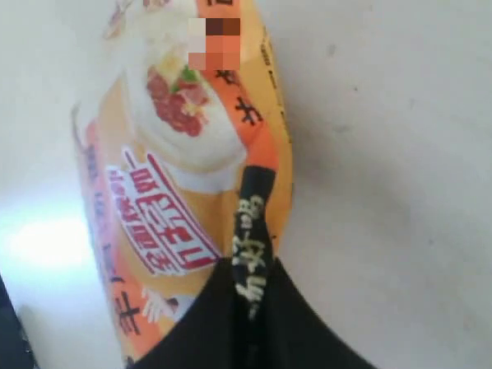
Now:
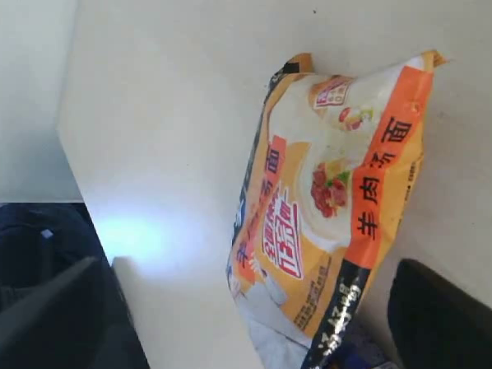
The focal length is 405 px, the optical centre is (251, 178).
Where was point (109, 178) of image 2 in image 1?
[5, 197]
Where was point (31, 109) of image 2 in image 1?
out of view
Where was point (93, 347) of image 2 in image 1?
on the gripper
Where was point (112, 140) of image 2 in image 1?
[6, 146]
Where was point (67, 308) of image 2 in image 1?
on the gripper
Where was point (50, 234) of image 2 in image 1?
out of view
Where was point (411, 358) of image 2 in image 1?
on the gripper
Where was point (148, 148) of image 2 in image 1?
[50, 159]
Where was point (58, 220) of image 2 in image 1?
out of view
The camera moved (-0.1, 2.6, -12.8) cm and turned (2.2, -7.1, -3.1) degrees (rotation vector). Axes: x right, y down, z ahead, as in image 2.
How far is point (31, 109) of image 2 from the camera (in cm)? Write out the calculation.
Same point in image 1: out of view, so can't triangulate
Depth by eye ~ 82.9 cm
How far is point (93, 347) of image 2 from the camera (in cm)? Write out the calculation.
Same point in image 1: it moves with the camera, so can't triangulate
Depth by eye ~ 9.6 cm
